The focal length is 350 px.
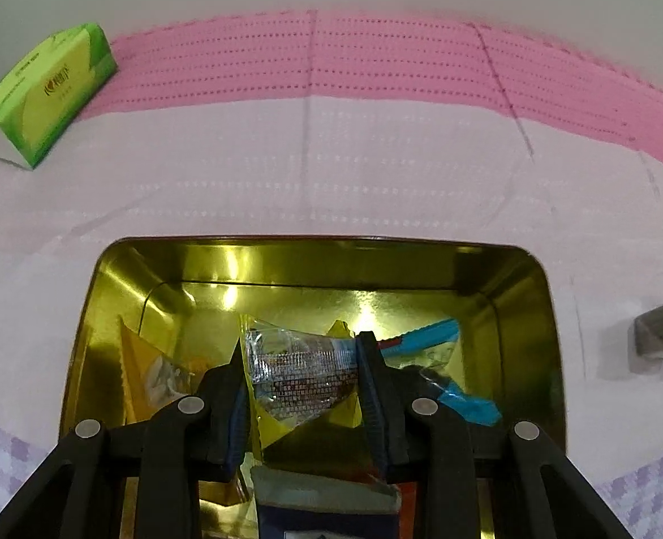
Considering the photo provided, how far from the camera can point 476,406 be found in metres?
0.113

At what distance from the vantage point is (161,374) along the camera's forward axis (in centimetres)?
10.8

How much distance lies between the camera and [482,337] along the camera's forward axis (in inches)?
5.85

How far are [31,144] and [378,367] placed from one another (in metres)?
0.291

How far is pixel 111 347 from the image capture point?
0.384 feet

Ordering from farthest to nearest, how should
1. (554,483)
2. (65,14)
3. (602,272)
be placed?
(65,14) > (602,272) > (554,483)

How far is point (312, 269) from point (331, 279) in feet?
0.040

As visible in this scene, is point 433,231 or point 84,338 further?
point 433,231

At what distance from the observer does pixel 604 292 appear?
0.515ft

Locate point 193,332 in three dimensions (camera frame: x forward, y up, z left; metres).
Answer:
(0.149, -0.030, 0.063)

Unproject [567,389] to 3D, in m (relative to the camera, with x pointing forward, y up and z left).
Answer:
(0.137, -0.060, -0.118)

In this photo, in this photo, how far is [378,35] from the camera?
0.810ft

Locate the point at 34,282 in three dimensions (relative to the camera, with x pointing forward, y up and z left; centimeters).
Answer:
(15.7, -1.1, 18.2)

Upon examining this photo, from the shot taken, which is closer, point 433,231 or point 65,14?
point 433,231

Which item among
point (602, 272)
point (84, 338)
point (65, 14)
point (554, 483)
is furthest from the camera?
point (65, 14)

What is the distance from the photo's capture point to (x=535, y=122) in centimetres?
20.9

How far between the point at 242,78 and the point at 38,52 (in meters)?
0.202

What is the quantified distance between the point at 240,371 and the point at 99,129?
0.236 meters

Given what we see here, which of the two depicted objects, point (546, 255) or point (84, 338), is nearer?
point (84, 338)

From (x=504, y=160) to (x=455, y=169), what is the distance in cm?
3.9

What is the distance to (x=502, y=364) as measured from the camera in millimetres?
140

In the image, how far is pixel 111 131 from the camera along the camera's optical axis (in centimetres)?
20.8

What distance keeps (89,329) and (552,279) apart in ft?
0.708
